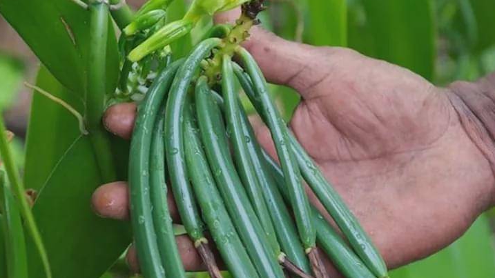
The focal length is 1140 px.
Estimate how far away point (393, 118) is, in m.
0.64
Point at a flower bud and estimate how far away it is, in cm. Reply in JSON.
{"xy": [161, 38], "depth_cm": 51.1}
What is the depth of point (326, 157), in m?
0.65
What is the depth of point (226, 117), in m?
0.52
